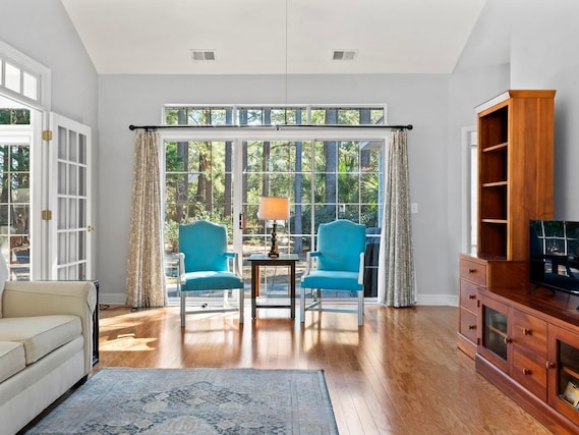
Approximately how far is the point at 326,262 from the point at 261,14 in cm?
268

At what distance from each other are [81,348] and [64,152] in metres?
2.58

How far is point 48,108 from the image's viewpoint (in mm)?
4683

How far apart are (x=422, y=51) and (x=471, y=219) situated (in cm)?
201

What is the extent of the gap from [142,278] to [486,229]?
12.2ft

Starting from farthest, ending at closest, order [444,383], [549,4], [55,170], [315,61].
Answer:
1. [315,61]
2. [55,170]
3. [549,4]
4. [444,383]

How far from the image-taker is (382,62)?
231 inches

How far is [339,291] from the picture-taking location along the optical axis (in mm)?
5982

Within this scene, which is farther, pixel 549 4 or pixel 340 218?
pixel 340 218

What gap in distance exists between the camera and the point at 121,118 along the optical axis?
5994 millimetres

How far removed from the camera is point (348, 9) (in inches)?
204

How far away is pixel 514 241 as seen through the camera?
369 centimetres

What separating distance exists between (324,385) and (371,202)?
3252 mm

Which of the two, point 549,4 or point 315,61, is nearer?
point 549,4

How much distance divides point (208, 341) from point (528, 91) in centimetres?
316

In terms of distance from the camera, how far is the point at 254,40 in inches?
218

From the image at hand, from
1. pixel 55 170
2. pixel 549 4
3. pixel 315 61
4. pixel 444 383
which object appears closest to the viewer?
pixel 444 383

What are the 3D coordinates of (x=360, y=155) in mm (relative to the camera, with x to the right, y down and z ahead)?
(847, -740, 6051)

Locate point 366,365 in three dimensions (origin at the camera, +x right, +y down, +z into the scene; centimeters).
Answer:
(55, 106, 365)

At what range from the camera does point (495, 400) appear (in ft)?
9.81

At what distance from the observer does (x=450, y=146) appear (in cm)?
602

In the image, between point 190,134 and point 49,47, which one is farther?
point 190,134

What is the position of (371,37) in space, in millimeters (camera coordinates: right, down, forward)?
(896, -1961, 5532)
